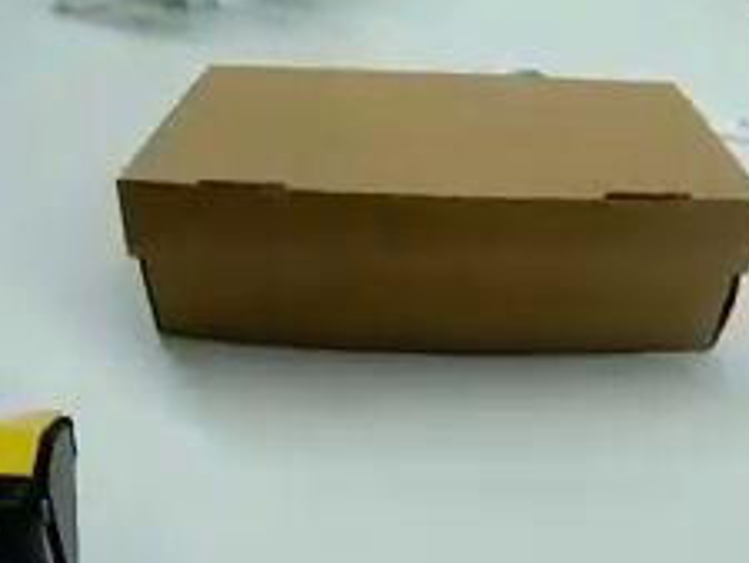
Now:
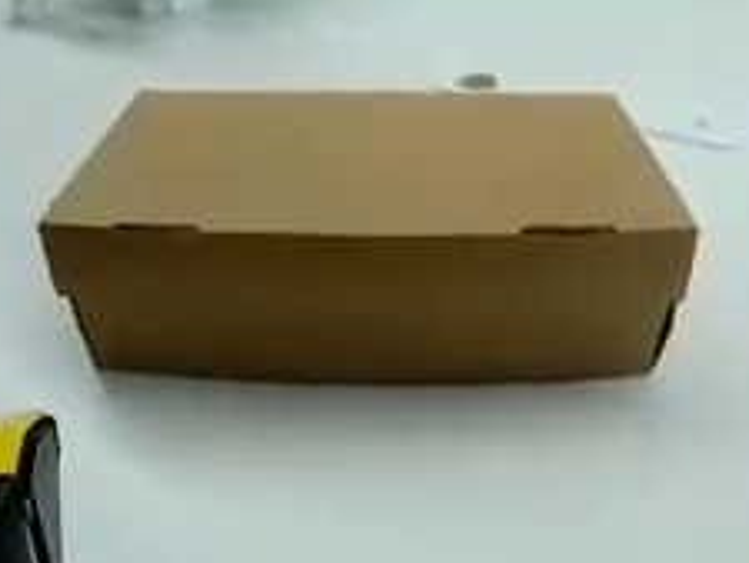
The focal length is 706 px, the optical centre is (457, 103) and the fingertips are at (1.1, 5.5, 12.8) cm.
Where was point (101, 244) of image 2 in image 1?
[181, 202]
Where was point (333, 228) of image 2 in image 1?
[420, 188]
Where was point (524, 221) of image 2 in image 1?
[606, 187]
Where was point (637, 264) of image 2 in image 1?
[708, 234]
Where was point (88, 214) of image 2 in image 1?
[170, 172]
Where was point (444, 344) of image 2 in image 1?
[516, 313]
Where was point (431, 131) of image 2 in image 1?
[506, 106]
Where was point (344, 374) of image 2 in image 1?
[412, 343]
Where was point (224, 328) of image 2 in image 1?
[298, 292]
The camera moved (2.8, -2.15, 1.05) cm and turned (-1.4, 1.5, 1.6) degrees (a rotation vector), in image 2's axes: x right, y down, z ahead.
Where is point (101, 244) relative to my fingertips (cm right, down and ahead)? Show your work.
Same point in image 1: (181, 202)
Lens distortion: too large to triangulate
Depth by eye: about 27.9 cm
Right of the camera: about -15.7 cm
Down from the camera: about 6.2 cm
Offset = (right, down, depth) - fingertips = (-15.7, 6.2, 27.9) - (1.1, 5.5, 12.8) = (-16.8, 0.7, 15.1) cm
Would the fingertips close on that exact spot? no
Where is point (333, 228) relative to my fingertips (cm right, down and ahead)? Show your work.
Same point in image 1: (420, 188)
Lens distortion: small
Without the rotation = (420, 188) rotated by (1.4, -1.5, -1.6) degrees = (404, 172)
Shift in x = 404 - 333 = 71 px
Pixels from centre = 404 - 457 = -53 px
Depth = (focal length * move right - pixels from centre * move ahead) / shift = (706 * 2.8 - (-53) * 1.05) / 71 = (1976.8 - (-55.65)) / 71 = 2032.45 / 71 = 28.6 cm
Right of the camera = (x - centre x) * depth / focal length = (333 - 457) * 28.6 / 706 = -5.0 cm
Down from the camera = (y - centre y) * depth / focal length = (228 - 103) * 28.6 / 706 = 5.1 cm
Offset = (right, down, depth) - fingertips = (-5.0, 5.1, 28.6) - (1.1, 5.5, 12.8) = (-6.1, -0.4, 15.8) cm
Would the fingertips close on that exact spot? no
